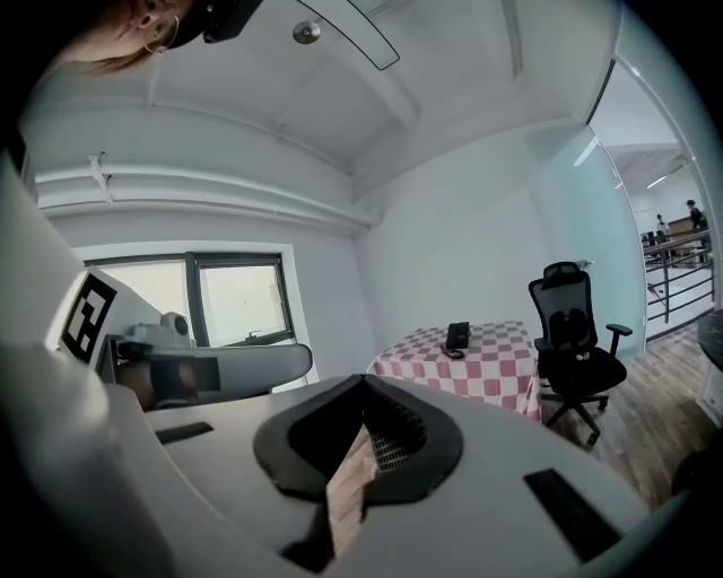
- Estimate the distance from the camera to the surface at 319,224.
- 1.83 m
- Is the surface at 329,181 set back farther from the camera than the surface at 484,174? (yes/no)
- Yes
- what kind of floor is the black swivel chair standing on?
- It's standing on a wood-look plank floor.
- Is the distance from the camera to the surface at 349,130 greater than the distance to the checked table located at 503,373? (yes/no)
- Yes
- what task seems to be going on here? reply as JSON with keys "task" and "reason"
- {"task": "unclear", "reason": "the gripper is in view in an office-like room, but it isn't clearly handling any object"}
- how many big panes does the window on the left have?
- two panes
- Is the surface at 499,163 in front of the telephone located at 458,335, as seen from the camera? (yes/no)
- No
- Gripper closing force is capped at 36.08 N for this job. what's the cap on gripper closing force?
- The closing force is capped at 36.08 N.
